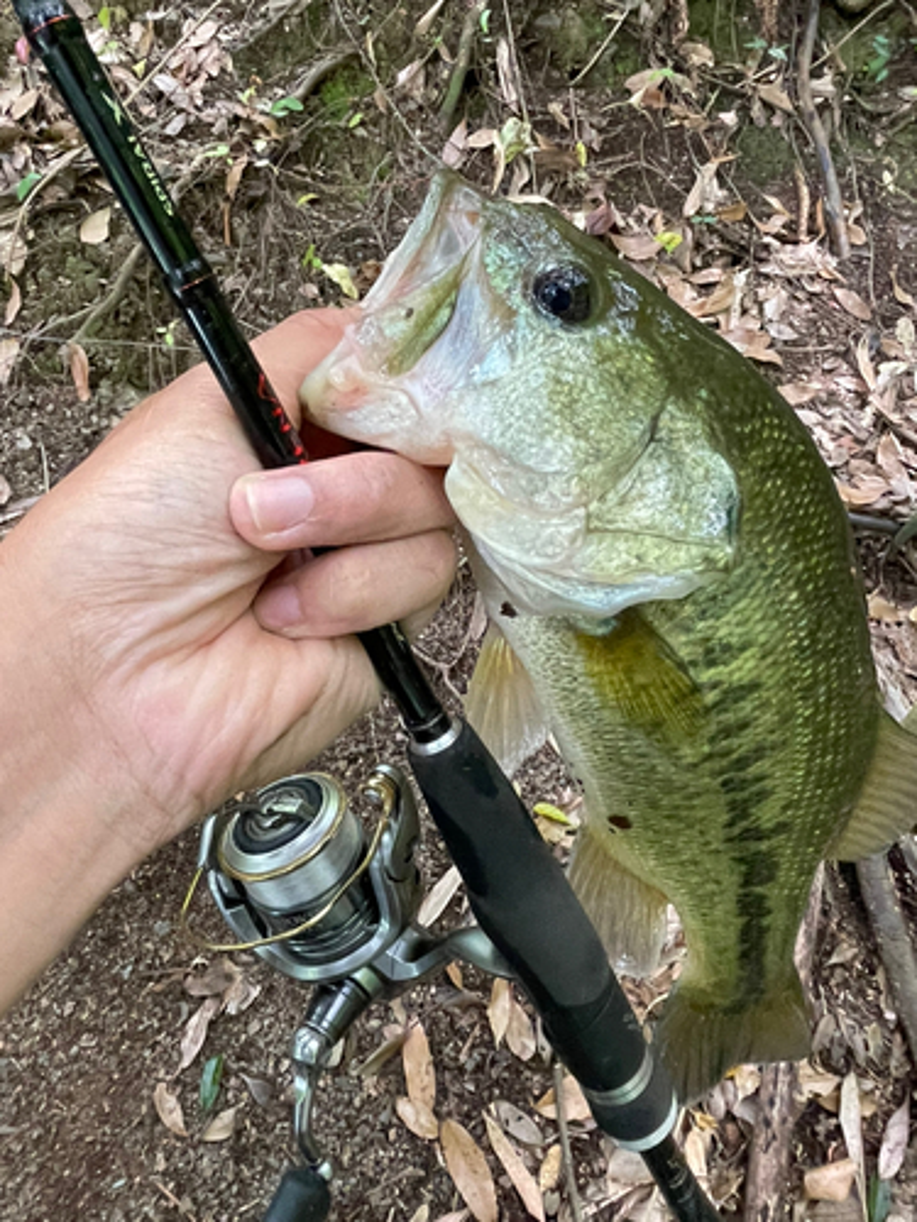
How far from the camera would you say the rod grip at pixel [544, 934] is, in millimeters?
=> around 359 millimeters
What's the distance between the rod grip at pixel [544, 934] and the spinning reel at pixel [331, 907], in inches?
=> around 2.5 inches
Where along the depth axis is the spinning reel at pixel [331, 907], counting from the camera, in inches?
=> around 14.1 inches
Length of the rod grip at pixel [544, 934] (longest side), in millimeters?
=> around 137 millimeters
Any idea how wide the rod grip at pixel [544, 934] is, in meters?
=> around 0.026 meters
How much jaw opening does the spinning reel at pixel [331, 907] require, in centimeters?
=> around 9.0 centimeters
